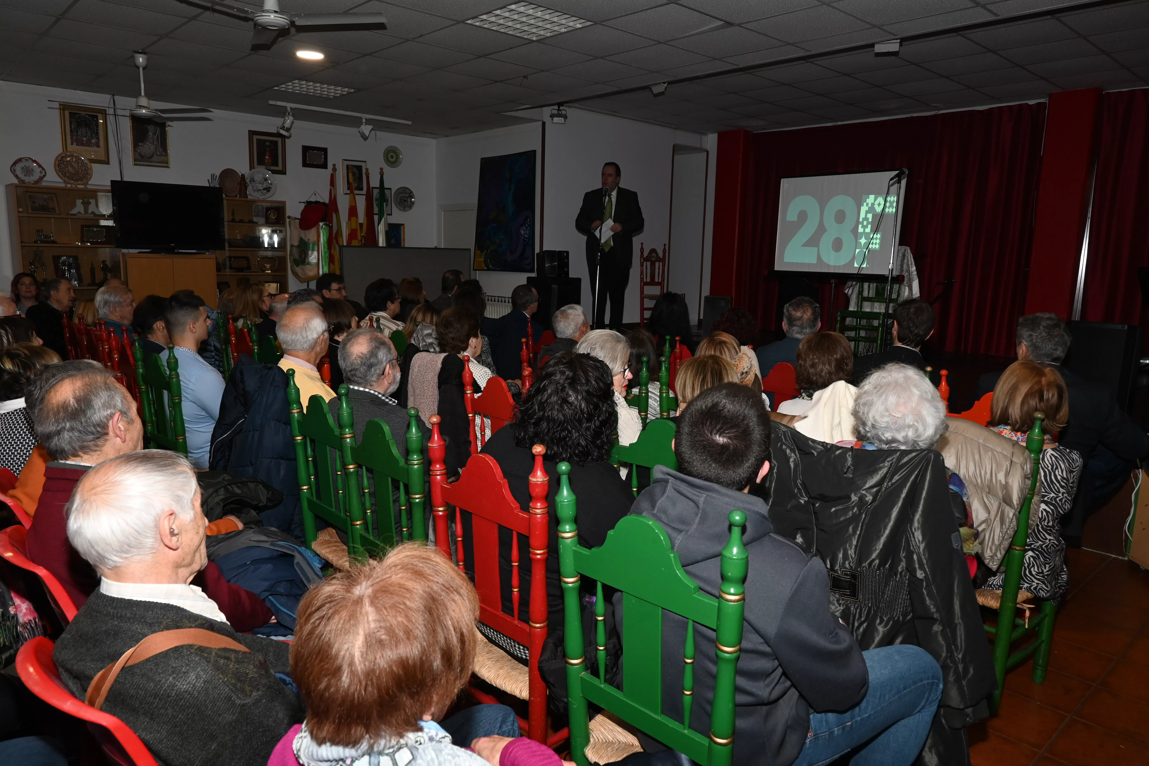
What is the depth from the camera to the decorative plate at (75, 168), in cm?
694.1
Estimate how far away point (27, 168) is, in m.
6.86
